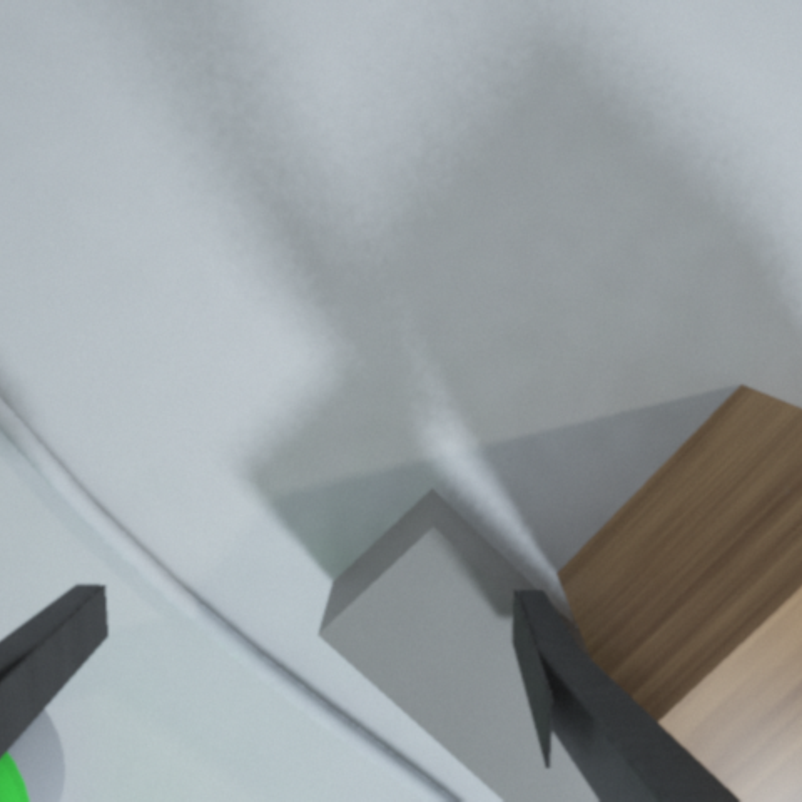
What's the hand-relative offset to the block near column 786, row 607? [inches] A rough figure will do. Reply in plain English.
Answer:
Using the gripper's own axes, the move from the fingertips to the block near column 786, row 607 is 3 inches right, 1 inch up and 1 inch back.
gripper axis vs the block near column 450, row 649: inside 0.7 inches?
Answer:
No.
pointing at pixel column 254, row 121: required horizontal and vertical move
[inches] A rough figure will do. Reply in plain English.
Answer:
Before approaching pixel column 254, row 121, the arm must first move 0 inches left and 4 inches up.
